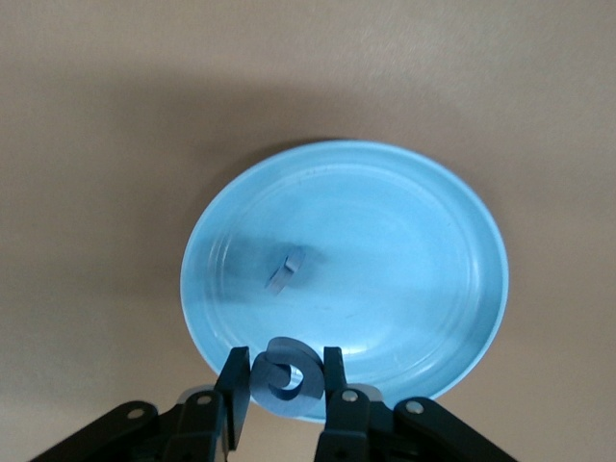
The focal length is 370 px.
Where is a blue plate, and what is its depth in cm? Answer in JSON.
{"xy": [397, 281], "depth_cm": 24.1}
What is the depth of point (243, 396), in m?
0.14
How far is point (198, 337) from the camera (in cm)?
23.7
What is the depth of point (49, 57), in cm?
20.0
